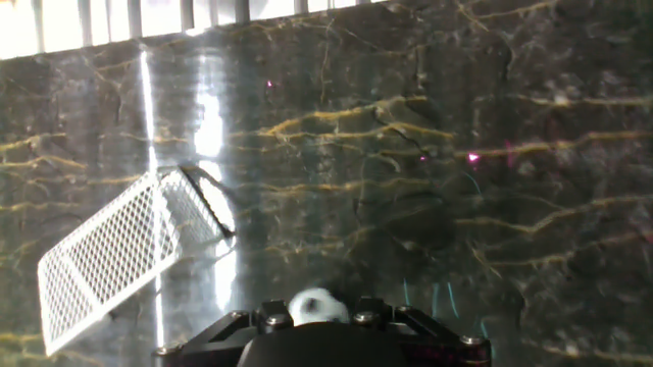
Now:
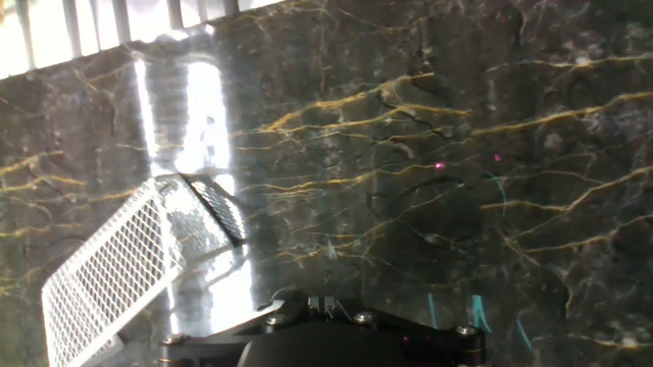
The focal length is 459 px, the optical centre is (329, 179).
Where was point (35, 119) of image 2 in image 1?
[40, 101]
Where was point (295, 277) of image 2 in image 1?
[280, 270]
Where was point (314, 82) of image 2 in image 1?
[315, 93]
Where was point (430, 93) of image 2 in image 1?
[420, 114]
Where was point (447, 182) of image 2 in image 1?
[427, 197]
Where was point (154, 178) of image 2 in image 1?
[156, 169]
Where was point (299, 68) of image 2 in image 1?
[301, 79]
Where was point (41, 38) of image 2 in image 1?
[52, 22]
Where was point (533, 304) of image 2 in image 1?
[493, 311]
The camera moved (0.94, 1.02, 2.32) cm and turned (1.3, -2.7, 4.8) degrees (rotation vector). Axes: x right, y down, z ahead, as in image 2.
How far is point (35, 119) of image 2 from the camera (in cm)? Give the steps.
Same point in image 1: (40, 101)
Lens distortion: small
With the camera's turn undone = (40, 101) rotated by (-1.3, 2.7, -4.8) degrees = (65, 136)
Disparity in x = 65 - 35 = 30 px
Pixels from centre = 65 - 329 = -264 px
Depth = (focal length · move right - pixels from centre · move ahead) / disparity = (459 · 0.94 - (-264) · 2.32) / 30 = (431.46 - (-612.48)) / 30 = 1043.94 / 30 = 34.8 cm
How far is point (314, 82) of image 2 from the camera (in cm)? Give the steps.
Same point in image 1: (315, 93)
Lens distortion: small
With the camera's turn undone = (315, 93) rotated by (-1.3, 2.7, -4.8) degrees = (330, 104)
Disparity in y = 104 - 82 = 22 px
Pixels from centre = 104 - 179 = -75 px
Depth = (focal length · move down - pixels from centre · move ahead) / disparity = (459 · 1.02 - (-75) · 2.32) / 22 = (468.18 - (-174)) / 22 = 642.18 / 22 = 29.2 cm
